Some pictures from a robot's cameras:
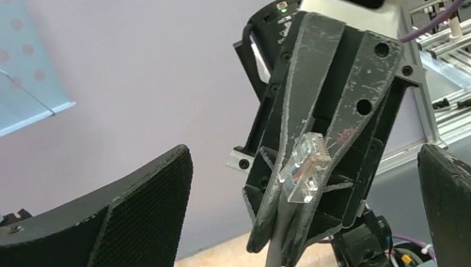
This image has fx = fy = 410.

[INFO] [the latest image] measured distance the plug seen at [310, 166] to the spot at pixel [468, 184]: 4.8 cm
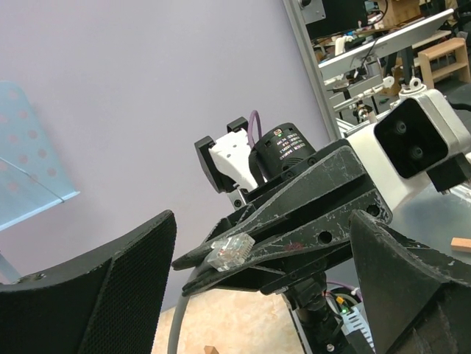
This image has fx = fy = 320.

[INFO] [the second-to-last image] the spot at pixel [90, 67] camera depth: 81.2 cm
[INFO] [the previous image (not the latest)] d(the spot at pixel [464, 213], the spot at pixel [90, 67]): 79.9 cm
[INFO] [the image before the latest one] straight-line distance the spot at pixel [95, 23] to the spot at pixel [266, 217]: 72.2 cm
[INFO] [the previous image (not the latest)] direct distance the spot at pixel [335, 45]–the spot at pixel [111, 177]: 79.2 cm
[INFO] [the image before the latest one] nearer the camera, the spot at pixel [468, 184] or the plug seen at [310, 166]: the spot at pixel [468, 184]
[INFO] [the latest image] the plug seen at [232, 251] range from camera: 14.0 cm
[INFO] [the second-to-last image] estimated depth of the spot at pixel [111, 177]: 91.2 cm
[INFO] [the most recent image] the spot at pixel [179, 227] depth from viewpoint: 89.2 cm
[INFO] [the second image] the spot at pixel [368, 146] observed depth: 20.3 cm
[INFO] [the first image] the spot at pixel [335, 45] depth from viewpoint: 19.3 cm
